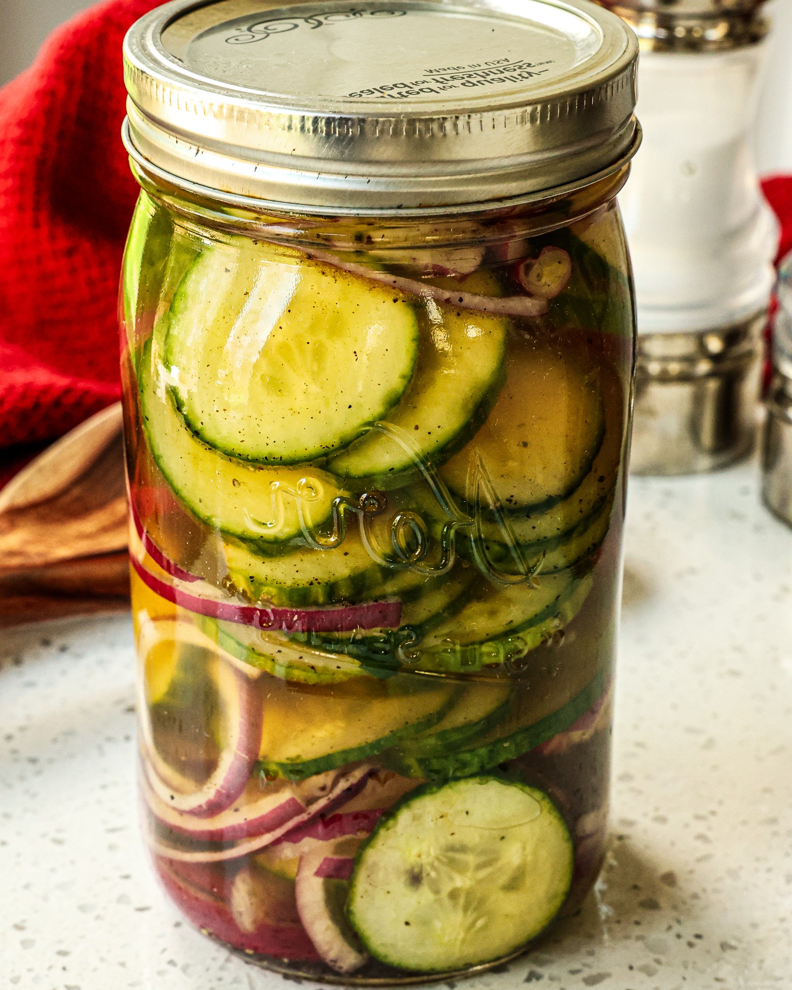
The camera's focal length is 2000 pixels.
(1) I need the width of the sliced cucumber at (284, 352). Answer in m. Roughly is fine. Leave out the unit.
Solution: 0.05
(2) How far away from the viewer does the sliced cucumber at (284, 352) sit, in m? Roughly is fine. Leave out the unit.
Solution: 0.38
